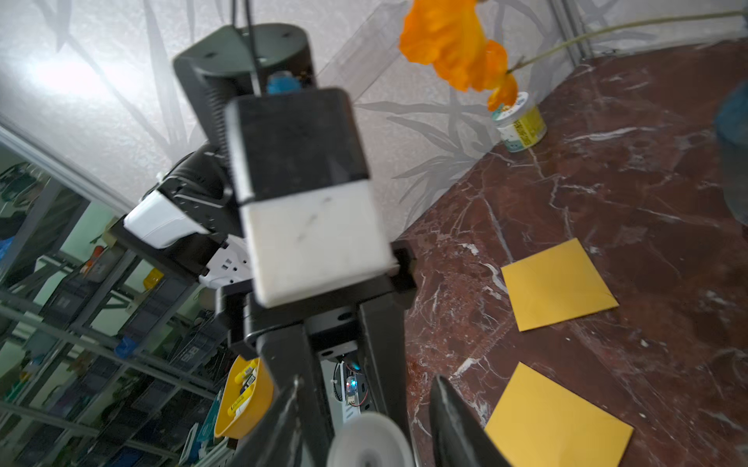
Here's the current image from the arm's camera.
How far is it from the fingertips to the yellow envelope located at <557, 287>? 37.4 centimeters
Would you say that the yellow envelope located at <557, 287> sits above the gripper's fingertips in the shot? yes
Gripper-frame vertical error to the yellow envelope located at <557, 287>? down: 13.3 centimeters
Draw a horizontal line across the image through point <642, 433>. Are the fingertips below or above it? above
